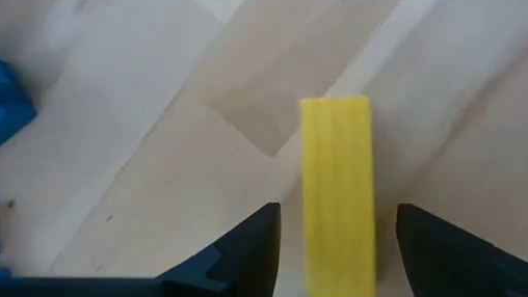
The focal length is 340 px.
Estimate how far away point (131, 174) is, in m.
0.140
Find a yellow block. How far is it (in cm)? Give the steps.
Position in the image: (337, 158)
Edges: (304, 202), (372, 200)
Apparent size = √((372 − 304)² + (202 − 200)²) = 68 px
True size ≈ 2.3 cm
Depth = focal length × true size ÷ apparent size = 340 × 2.3 ÷ 68 = 11.5 cm
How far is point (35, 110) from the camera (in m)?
0.144
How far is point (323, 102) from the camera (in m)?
0.113
